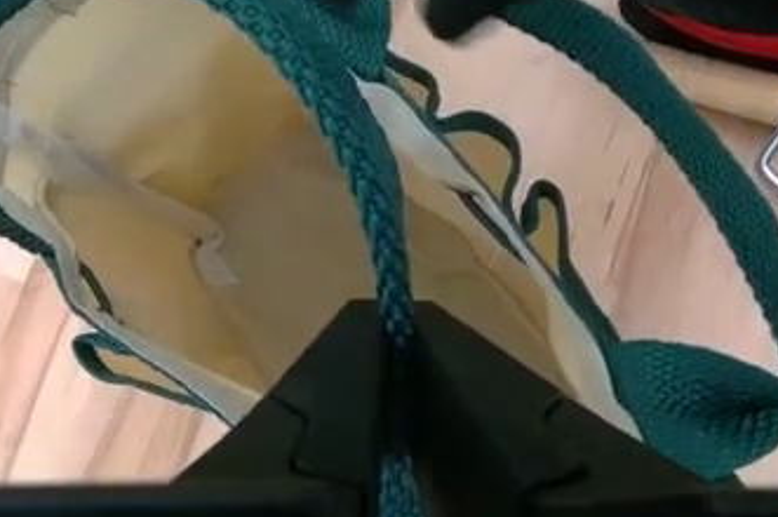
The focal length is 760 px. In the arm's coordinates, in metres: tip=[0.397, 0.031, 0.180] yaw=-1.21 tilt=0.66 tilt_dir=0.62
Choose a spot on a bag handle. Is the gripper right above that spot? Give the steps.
Bag handle: pixel (356, 132)
Going straight down, the gripper lands at: (450, 396)
Error right in the picture: about -0.002 m
Error up in the picture: about 0.024 m
Picture right, in the arm's axes = (cos(yaw), sin(yaw)) = (cos(-1.21), sin(-1.21)) = (0.353, -0.936)
Picture up, in the arm's axes = (-sin(yaw), cos(yaw)) = (0.936, 0.353)
Move = error right * picture right + error up * picture up = -0.002 * (0.353, -0.936) + 0.024 * (0.936, 0.353) = (0.022, 0.010) m
Target = tip + move = (0.397, 0.031) + (0.022, 0.010) = (0.419, 0.041) m
Distance to move = sqrt(0.022^2 + 0.010^2) = 0.024 m
Lined up (within 0.02 m)? 0.024 >= 0.02, so no
